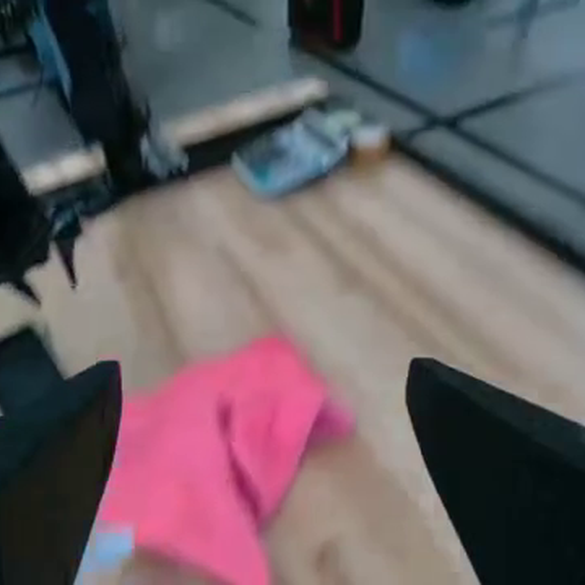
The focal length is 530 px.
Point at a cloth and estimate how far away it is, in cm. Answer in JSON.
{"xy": [216, 433], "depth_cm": 45.7}
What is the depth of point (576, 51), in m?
2.871
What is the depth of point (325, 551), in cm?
40.3
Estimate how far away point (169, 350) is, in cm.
57.8
